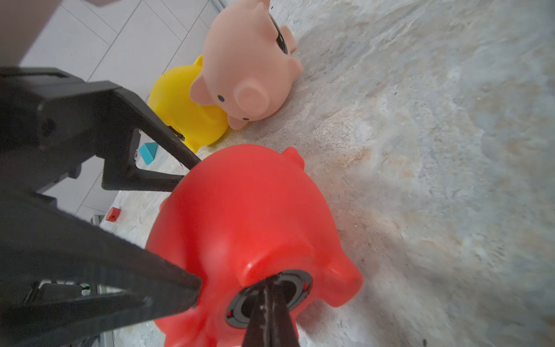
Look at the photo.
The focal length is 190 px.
**Question:** Find the distance between the spot at <310, 292> and the camera. Use a full sentence.
**Answer:** The range from the camera to the spot at <310, 292> is 10.6 cm.

**Question:** What depth would a depth sensor at the camera report for the spot at <159, 99>? Use a full sentence.
**Answer:** The depth of the spot at <159, 99> is 24.4 cm.

**Question:** Relative to the camera, is the spot at <216, 80> nearer than the spot at <462, 152>? True or false?
**Answer:** false

**Question:** what is distance between the spot at <233, 132> and the spot at <275, 128>
Use a full sentence.
**Answer:** The spot at <233, 132> and the spot at <275, 128> sit about 8.3 cm from each other.

